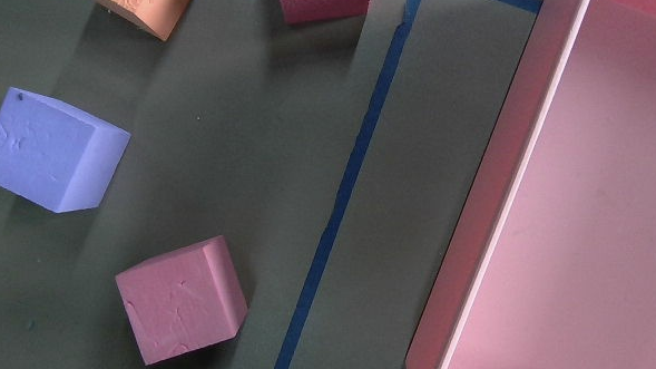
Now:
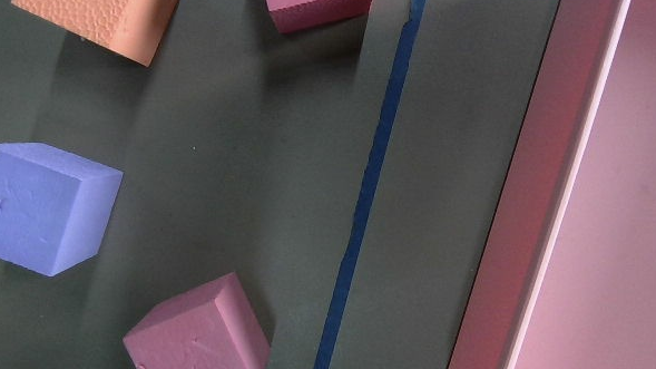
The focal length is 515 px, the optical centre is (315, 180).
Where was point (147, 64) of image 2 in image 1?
[164, 38]
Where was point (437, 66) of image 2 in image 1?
[423, 66]
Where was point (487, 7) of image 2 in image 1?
[471, 18]
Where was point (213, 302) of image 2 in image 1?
[202, 250]
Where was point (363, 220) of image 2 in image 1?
[345, 198]
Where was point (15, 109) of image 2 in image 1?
[39, 68]
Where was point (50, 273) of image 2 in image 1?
[56, 210]
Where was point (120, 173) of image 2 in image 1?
[129, 134]
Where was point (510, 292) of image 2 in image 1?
[469, 260]
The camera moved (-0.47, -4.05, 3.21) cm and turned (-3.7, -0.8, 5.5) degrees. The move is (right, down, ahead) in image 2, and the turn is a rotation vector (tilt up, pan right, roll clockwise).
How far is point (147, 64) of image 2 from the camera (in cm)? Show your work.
In image 1: (164, 38)
Lens distortion: small
Corrected for the turn = (164, 38) rotated by (3.7, 0.8, -5.5) degrees = (154, 17)
Shift in y = 17 − 64 = -47 px
Pixels from centre = 17 − 180 = -163 px
Depth = (focal length × move down − pixels from centre × move ahead) ÷ shift = (515 × (-4.05) − (-163) × 3.21) ÷ (-47) = (-2085.75 − (-523.23)) ÷ (-47) = -1562.52 ÷ (-47) = 33.2 cm
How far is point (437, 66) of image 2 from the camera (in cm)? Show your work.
In image 1: (423, 66)
Lens distortion: small
Corrected for the turn = (423, 66) rotated by (3.7, 0.8, -5.5) degrees = (419, 20)
Shift in y = 20 − 66 = -46 px
Pixels from centre = 20 − 180 = -160 px
Depth = (focal length × move down − pixels from centre × move ahead) ÷ shift = (515 × (-4.05) − (-160) × 3.21) ÷ (-46) = (-2085.75 − (-513.6)) ÷ (-46) = -1572.15 ÷ (-46) = 34.2 cm
